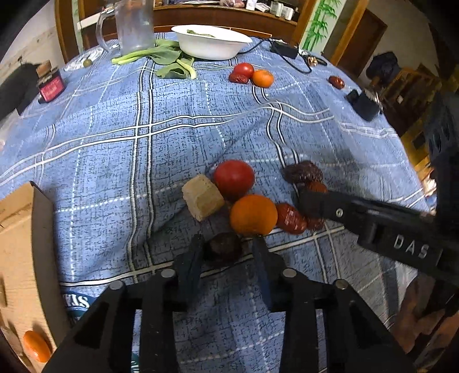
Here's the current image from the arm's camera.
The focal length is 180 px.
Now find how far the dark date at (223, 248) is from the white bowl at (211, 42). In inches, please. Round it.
about 11 inches
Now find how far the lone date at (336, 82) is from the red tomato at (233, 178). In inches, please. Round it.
about 16 inches
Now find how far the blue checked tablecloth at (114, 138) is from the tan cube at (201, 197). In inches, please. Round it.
about 5 inches
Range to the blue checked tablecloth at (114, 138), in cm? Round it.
about 15 centimetres
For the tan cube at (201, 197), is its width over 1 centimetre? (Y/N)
Y
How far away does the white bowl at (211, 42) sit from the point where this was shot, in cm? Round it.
about 20 centimetres
